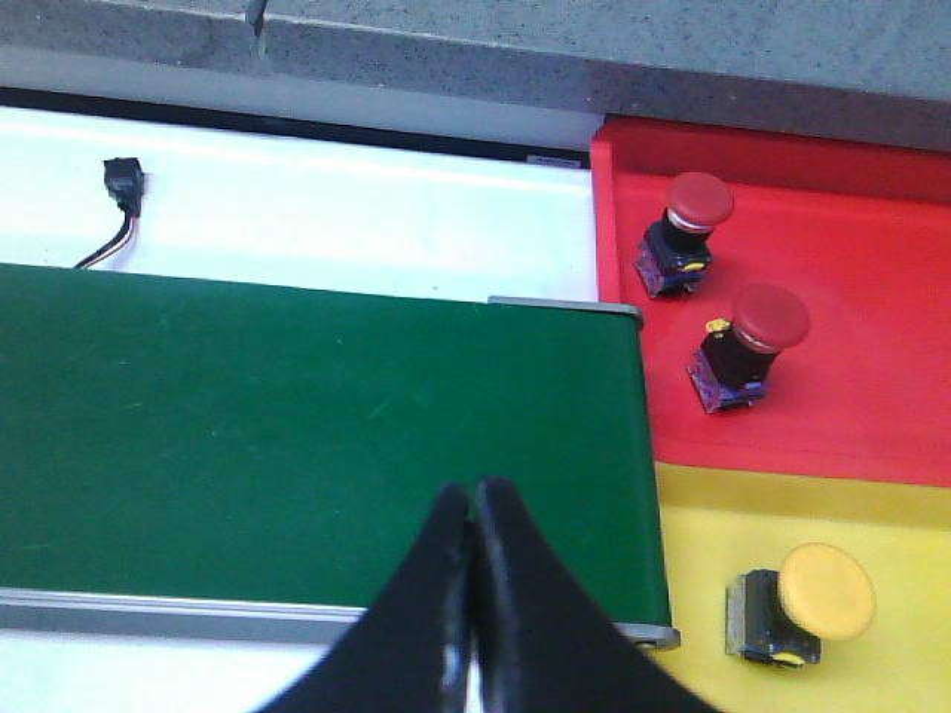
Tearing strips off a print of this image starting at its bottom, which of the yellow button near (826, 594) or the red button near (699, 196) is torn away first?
the yellow button
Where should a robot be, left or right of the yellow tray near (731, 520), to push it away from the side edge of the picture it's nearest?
right
